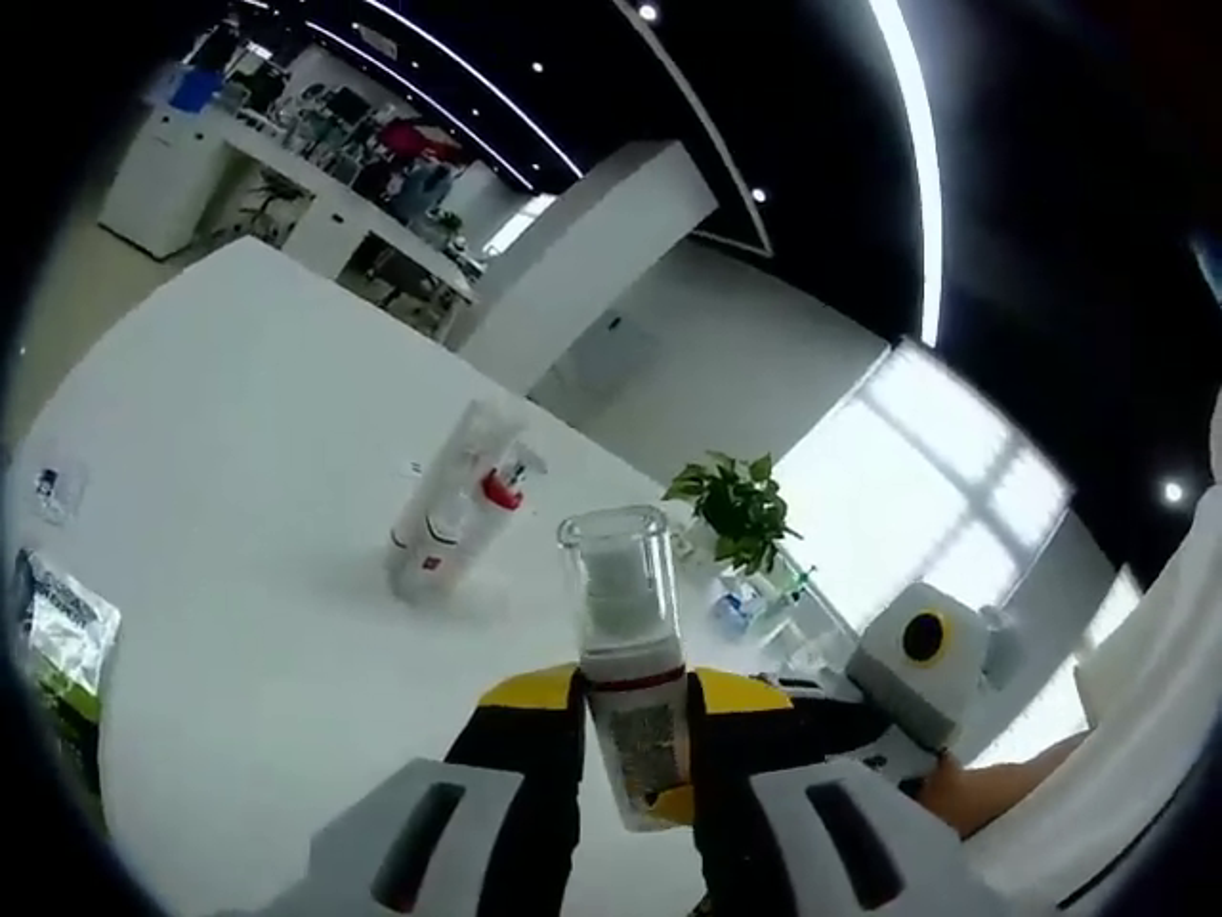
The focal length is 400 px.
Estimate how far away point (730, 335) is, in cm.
293.1
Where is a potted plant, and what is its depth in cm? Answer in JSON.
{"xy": [732, 491], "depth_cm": 104.4}
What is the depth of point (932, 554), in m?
1.869
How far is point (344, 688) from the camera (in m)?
0.202
